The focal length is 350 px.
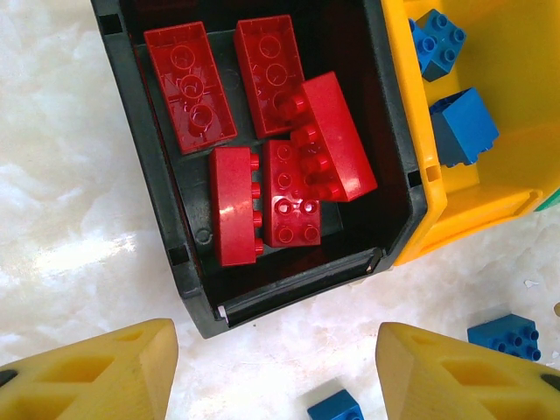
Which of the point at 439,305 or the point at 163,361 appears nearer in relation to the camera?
the point at 163,361

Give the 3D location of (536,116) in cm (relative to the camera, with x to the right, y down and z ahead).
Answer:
(16.5, -6.0, 21.4)

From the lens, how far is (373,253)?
198 millimetres

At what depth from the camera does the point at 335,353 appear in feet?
0.795

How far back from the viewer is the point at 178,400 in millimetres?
214

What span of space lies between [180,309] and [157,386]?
0.448ft

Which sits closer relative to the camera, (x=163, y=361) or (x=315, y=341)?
(x=163, y=361)

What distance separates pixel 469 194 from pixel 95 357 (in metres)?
0.251

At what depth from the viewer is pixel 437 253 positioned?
0.860 ft

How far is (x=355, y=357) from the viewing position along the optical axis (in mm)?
247

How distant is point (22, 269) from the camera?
189 millimetres

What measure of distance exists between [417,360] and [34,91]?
222 mm

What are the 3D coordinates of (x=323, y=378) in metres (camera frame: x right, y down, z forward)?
(0.034, 0.116, 0.240)

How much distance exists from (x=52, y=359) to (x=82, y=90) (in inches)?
6.77

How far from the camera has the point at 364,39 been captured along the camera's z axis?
160mm

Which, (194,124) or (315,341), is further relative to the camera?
(315,341)

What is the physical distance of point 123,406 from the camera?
6.4cm
